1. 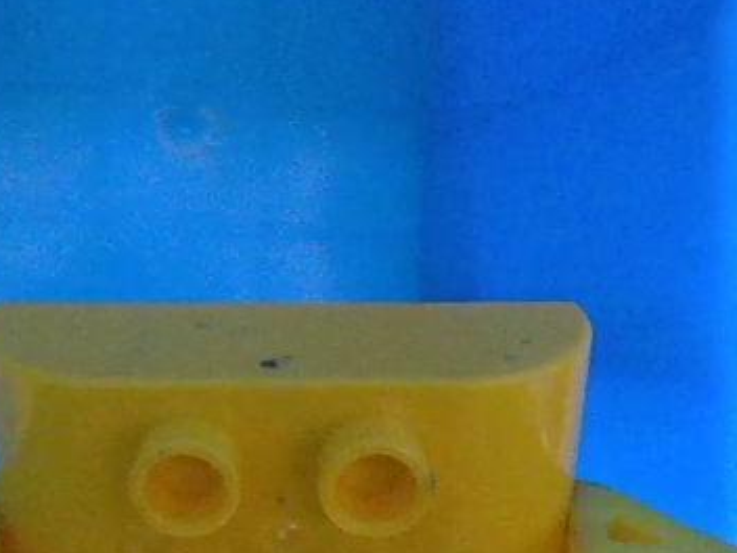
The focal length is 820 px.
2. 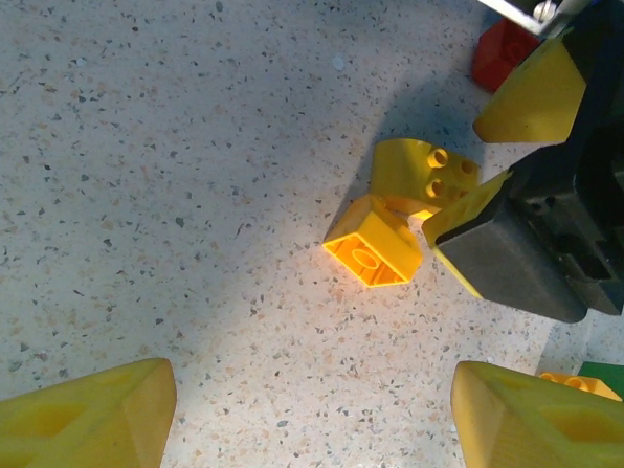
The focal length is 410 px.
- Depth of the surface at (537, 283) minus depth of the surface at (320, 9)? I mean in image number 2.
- Approx. -7.4 centimetres.
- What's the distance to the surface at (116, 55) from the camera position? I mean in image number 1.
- Approx. 19.6 centimetres.
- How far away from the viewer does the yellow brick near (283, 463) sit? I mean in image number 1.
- Approx. 7.3 centimetres.
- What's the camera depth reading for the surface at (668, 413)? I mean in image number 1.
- Approx. 12.7 centimetres.
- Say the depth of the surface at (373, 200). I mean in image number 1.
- Approx. 21.6 centimetres.
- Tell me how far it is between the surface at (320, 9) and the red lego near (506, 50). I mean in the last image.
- Approx. 10.8 centimetres.
